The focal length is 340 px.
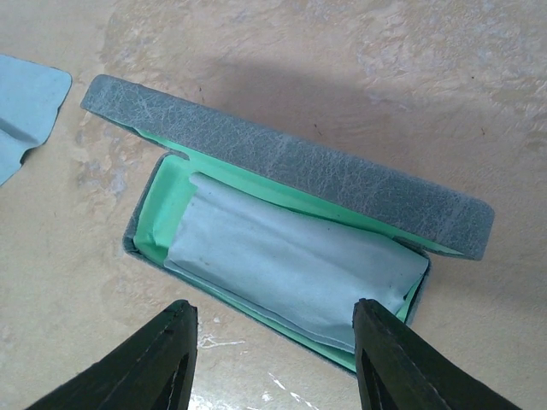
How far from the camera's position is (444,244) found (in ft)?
0.314

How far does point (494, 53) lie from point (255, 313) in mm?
188

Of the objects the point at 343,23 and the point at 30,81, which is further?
the point at 30,81

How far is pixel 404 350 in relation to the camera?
65 millimetres

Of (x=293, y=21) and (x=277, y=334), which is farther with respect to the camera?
(x=293, y=21)

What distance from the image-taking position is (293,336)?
16.6cm

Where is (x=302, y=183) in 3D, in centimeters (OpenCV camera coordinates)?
(0.9, -0.6, 10.9)

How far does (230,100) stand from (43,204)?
0.157 m

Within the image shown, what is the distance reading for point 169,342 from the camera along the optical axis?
0.075 meters

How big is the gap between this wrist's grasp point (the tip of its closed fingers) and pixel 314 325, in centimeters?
8.2

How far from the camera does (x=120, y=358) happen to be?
0.203 ft

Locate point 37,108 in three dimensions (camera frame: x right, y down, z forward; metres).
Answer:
(-0.185, -0.075, 0.259)

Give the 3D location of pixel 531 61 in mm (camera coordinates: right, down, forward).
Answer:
(135, -74, 173)

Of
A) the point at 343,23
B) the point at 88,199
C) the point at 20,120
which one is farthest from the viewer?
the point at 20,120

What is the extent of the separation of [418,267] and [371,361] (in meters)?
0.084

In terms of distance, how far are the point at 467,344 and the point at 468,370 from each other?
11 mm

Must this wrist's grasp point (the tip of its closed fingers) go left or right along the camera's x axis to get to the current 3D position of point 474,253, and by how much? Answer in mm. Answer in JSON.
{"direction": "right", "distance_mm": 56}

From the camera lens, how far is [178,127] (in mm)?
122

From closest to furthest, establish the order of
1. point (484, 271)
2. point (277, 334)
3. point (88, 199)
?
point (484, 271)
point (277, 334)
point (88, 199)

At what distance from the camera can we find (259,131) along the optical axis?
11.4cm

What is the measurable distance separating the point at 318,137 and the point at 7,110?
254mm

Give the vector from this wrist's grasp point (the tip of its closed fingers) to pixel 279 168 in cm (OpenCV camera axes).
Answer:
(0.1, -4.5, 1.5)

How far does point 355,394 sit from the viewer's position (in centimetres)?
16.7

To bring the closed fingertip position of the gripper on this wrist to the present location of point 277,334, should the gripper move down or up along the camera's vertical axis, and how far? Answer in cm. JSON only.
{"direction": "down", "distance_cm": 3.8}

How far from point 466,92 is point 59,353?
0.962ft

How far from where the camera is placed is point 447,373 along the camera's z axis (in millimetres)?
57
